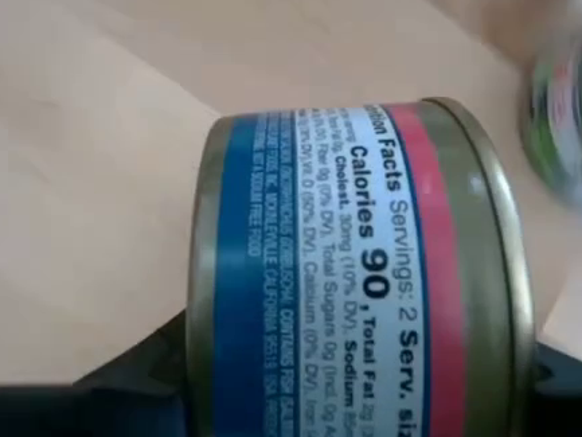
Is the surface at (x=562, y=110) less than 0.3 metres out from the lens? Yes or no? Yes.
I want the one farther from the camera, the surface at (x=258, y=206) or the surface at (x=69, y=291). The surface at (x=69, y=291).
Range to the surface at (x=149, y=253)? 0.165 metres.
Depth reading at the surface at (x=219, y=195)? 0.064 metres.
Any idea how far the surface at (x=69, y=291) is from the surface at (x=149, y=253)? 0.032 metres.
Tell me the distance between the surface at (x=562, y=110) and the surface at (x=112, y=318). 0.186 metres.
Next: the surface at (x=112, y=318) or the surface at (x=395, y=162), which is closer to the camera? The surface at (x=395, y=162).
How far apart, point to point, are the surface at (x=395, y=162) and the surface at (x=258, y=206)? 0.022 metres.
